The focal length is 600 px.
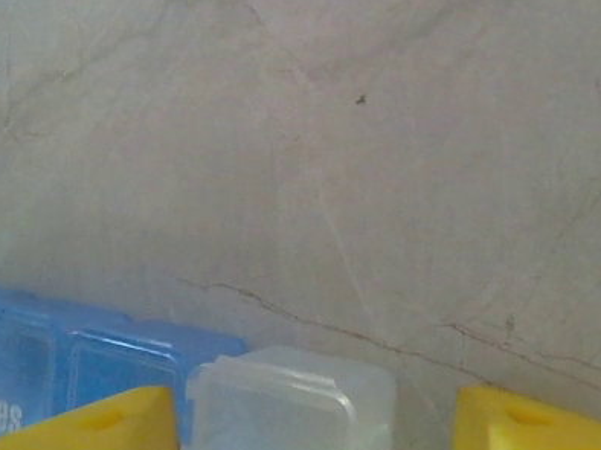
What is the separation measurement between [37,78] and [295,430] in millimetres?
107

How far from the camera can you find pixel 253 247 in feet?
0.384

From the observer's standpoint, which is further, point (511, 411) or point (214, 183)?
point (214, 183)

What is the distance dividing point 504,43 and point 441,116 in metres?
0.015

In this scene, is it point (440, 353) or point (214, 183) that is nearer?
point (440, 353)

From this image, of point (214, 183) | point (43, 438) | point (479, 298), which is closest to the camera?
point (43, 438)

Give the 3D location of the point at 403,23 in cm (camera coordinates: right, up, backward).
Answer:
(1.8, 3.5, -10.4)

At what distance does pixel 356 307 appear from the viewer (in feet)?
0.352

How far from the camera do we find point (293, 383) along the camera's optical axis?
3.55 inches

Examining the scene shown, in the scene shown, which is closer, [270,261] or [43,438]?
[43,438]

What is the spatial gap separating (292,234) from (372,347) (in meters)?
0.025

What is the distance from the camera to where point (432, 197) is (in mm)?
101

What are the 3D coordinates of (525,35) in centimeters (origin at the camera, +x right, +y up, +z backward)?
(3.6, 3.0, -9.5)

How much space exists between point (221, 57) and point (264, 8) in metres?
0.013

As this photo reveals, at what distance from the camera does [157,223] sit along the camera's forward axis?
12.8 cm

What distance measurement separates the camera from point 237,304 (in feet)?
0.389

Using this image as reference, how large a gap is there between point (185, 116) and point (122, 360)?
50 mm

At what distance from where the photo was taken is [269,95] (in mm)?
116

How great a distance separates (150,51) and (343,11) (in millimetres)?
46

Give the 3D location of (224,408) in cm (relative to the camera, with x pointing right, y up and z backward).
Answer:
(-1.2, -2.8, -9.3)

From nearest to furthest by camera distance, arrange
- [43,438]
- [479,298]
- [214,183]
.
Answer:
1. [43,438]
2. [479,298]
3. [214,183]

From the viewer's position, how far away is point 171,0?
12.6cm

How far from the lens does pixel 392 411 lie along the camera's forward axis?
10.3cm
